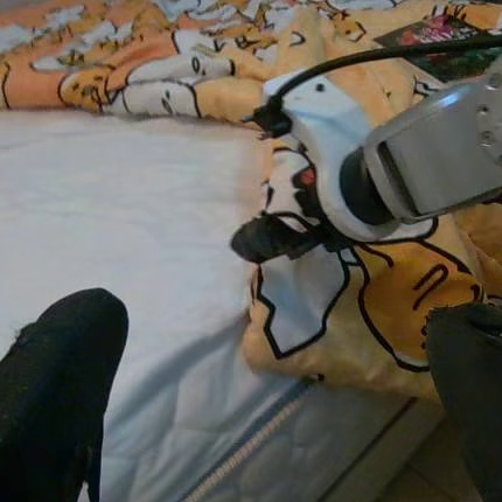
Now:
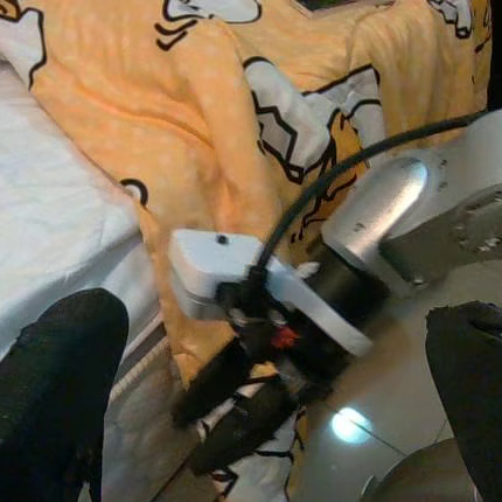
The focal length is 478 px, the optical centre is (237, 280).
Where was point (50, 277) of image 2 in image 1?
[194, 335]
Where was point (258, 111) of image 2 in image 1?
hidden
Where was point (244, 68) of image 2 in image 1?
hidden
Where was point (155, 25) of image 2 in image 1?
hidden
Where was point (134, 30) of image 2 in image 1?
hidden
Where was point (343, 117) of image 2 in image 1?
hidden
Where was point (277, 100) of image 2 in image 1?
hidden
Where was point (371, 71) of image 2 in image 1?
out of view
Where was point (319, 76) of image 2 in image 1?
hidden
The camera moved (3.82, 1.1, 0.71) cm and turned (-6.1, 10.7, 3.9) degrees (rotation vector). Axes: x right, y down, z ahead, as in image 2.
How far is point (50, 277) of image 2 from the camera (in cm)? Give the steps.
Same point in image 1: (194, 335)
Lens distortion: small
Corrected for the turn = (194, 335) rotated by (6.1, -10.7, -3.9) degrees = (104, 291)
Shift in x = 104 - 50 = 54 px
Pixels from centre = 104 - 237 = -133 px
Depth = (focal length * move right - pixels from centre * move ahead) / shift = (478 * 3.82 - (-133) * 0.71) / 54 = (1825.96 - (-94.43)) / 54 = 1920.39 / 54 = 35.6 cm
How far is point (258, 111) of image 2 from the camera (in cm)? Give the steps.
Same point in image 1: hidden, so can't triangulate
Depth ≈ 44.2 cm
